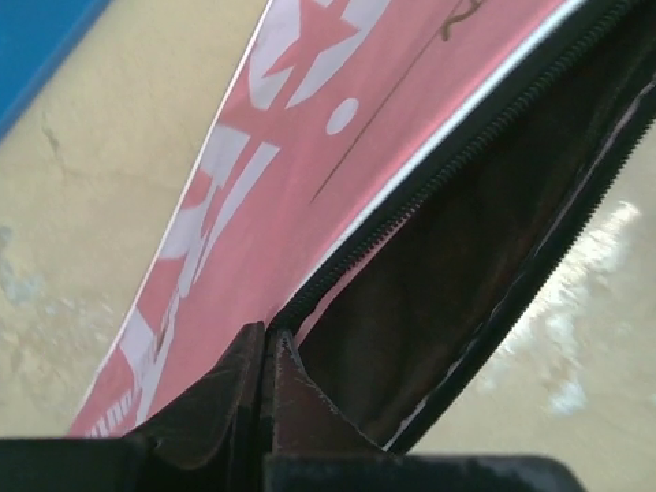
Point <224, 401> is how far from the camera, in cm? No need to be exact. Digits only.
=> 9
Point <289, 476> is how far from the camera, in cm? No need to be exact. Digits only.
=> 3
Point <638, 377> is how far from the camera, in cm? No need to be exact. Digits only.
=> 29
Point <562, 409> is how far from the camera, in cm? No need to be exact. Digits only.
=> 30
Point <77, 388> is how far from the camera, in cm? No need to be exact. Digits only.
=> 34
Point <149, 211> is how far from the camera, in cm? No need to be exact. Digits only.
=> 32
